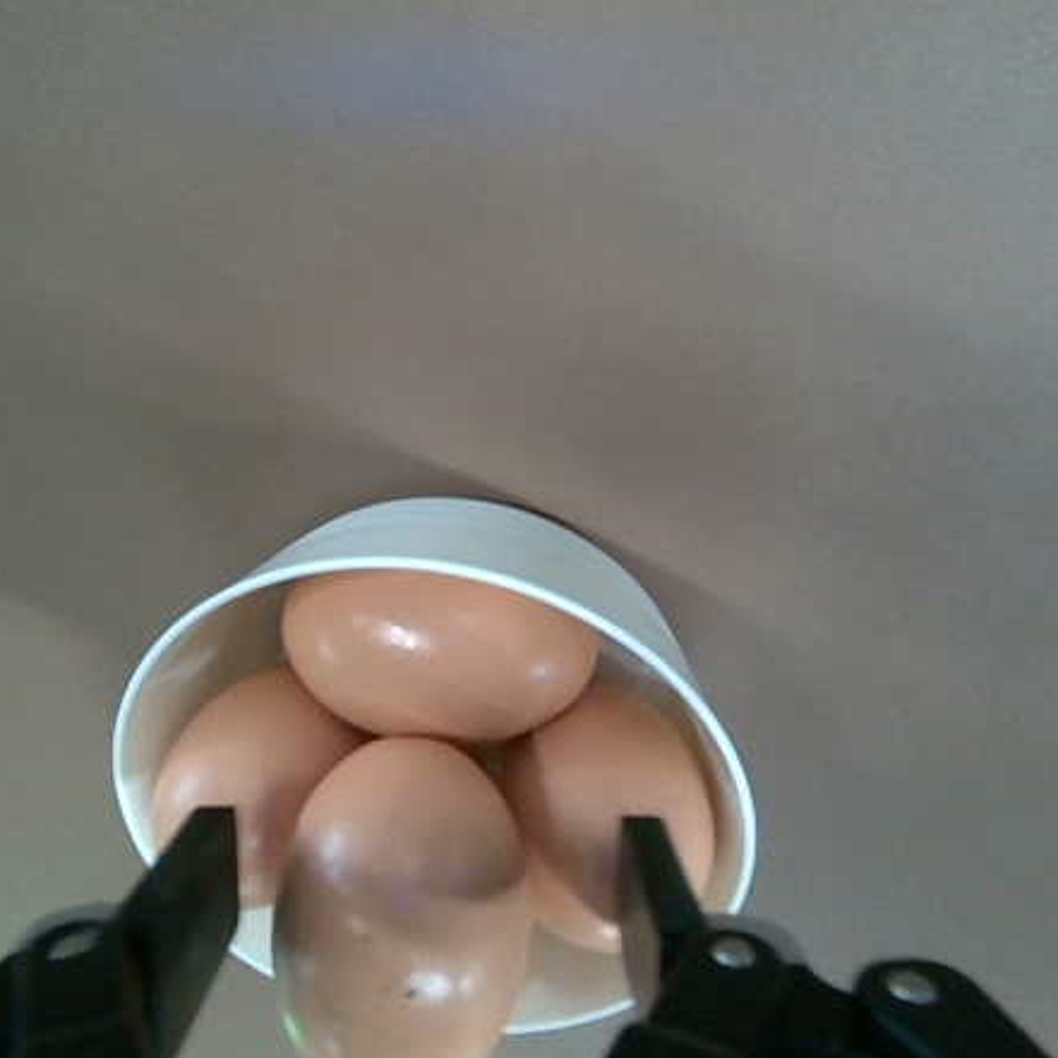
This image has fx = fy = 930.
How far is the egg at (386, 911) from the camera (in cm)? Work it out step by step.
Actual size: about 4.1 cm
Endpoints: (277, 911), (531, 911)
Size in the image = 531 - 277 = 254 px
Distance from the camera = focal length * actual size / size in the image = 930 * 4.1 / 254 = 15.0 cm
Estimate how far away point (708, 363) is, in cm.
16.6
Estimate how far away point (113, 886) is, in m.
0.258
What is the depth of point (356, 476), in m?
0.186
